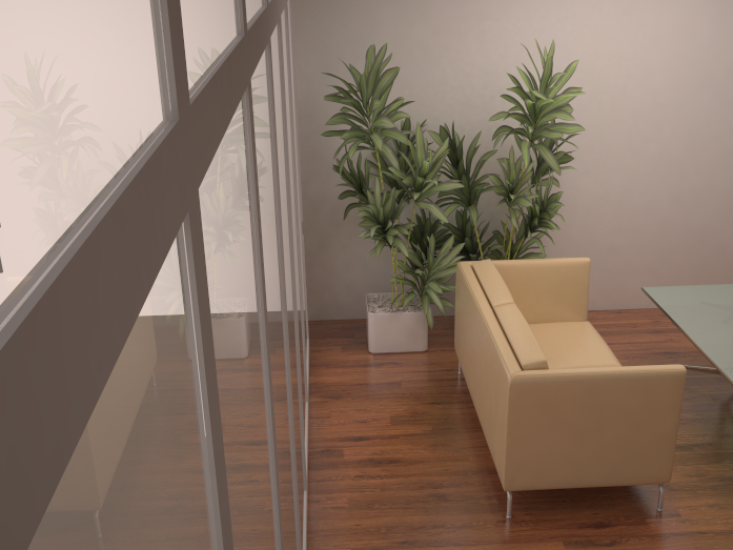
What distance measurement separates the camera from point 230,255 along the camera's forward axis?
61.0 inches

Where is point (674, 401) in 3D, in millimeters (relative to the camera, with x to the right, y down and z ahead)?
(1489, 608, 4432)

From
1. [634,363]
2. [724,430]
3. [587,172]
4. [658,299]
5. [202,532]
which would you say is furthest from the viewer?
[587,172]

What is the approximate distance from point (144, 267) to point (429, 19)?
610 cm

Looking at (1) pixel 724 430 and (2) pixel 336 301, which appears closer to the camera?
(1) pixel 724 430

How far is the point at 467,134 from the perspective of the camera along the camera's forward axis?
6.86 metres

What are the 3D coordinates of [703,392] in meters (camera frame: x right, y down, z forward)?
(2.17, 0.76, 5.92)

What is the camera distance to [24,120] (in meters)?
0.51

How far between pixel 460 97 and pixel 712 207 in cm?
213

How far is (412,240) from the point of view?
6.70 meters

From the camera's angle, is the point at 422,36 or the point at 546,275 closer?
the point at 546,275

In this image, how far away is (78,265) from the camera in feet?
1.88

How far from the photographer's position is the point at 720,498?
15.5ft

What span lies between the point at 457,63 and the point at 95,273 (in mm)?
6319

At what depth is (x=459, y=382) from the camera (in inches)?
242

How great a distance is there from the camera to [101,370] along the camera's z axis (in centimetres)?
61

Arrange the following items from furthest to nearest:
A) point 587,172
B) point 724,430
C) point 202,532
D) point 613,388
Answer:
point 587,172 > point 724,430 > point 613,388 > point 202,532

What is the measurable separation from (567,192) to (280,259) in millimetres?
4289

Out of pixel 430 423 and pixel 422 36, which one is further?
pixel 422 36

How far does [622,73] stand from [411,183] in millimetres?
1890

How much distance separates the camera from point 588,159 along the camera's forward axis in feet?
22.8

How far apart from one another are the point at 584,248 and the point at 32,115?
691 centimetres

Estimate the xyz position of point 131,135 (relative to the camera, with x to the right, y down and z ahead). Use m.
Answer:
(-0.20, -0.12, 0.80)
